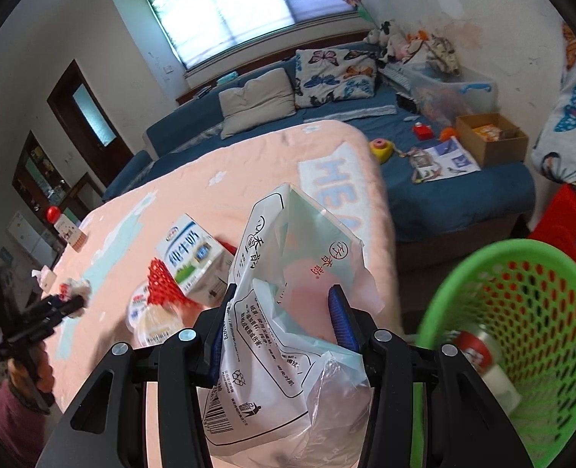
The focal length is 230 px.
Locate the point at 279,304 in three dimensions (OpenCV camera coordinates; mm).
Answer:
(-3, 29, 96)

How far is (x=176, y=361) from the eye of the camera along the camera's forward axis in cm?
5.9

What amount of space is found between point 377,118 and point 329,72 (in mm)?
648

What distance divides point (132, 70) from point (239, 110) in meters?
1.267

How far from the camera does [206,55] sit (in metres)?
1.956

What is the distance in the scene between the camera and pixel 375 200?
285 millimetres

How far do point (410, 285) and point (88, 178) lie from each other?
3678 millimetres

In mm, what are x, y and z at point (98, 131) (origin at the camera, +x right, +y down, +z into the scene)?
(-2512, -1355, 2114)

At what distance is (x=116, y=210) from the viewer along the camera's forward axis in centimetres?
65.3

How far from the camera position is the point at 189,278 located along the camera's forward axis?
0.749 feet

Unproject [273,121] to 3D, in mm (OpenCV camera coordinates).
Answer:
(-101, -788, 1518)

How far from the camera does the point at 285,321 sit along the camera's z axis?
88 mm

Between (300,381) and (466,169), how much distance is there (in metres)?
0.851

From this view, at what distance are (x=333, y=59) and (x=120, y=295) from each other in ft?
5.801

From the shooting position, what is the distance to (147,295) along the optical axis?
279 mm

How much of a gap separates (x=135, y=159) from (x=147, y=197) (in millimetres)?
1730

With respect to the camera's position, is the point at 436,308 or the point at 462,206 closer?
the point at 436,308

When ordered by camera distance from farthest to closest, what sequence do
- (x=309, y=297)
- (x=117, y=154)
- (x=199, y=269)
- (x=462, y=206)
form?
(x=117, y=154)
(x=462, y=206)
(x=199, y=269)
(x=309, y=297)

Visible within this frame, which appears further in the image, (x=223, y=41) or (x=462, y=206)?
(x=223, y=41)

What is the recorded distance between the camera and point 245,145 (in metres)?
0.523

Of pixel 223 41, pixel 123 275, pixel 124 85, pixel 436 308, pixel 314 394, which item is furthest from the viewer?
pixel 223 41

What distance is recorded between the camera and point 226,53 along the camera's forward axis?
1889 mm

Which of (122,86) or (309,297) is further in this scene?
(122,86)
